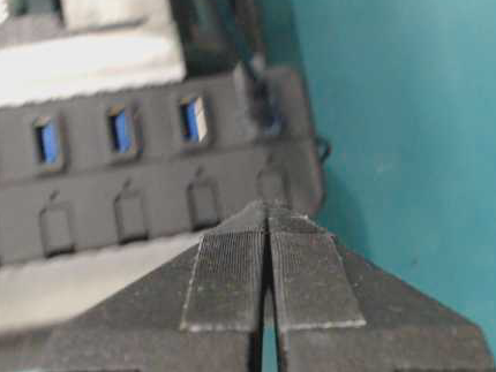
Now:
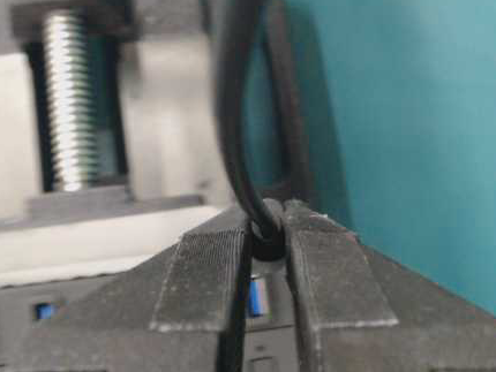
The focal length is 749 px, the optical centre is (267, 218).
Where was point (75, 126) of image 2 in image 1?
out of view
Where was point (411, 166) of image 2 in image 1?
[364, 8]
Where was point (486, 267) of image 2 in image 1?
[443, 110]
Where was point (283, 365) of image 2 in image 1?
[225, 190]
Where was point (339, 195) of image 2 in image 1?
[290, 39]
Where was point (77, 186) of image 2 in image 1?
[5, 15]
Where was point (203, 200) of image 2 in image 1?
[141, 32]
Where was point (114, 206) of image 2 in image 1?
[47, 36]
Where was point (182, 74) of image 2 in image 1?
out of view
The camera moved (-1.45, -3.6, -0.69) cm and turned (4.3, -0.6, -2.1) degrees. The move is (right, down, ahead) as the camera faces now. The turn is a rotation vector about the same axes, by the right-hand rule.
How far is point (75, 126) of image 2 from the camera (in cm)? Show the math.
Same point in image 1: out of view, so can't triangulate
Estimated depth ≈ 24.4 cm
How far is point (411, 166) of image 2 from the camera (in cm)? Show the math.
Same point in image 1: (364, 8)
Lens distortion: small
Without the rotation = (364, 8) rotated by (-4.3, 0.6, 2.1) degrees = (377, 71)
Parallax in y = 71 - 166 = -95 px
Pixels from centre = 71 - 218 = -147 px
Depth = (focal length · move down - pixels from centre · move ahead) / parallax = (749 · (-3.6) - (-147) · (-0.69)) / (-95) = (-2696.4 - 101.43) / (-95) = -2797.83 / (-95) = 29.5 cm
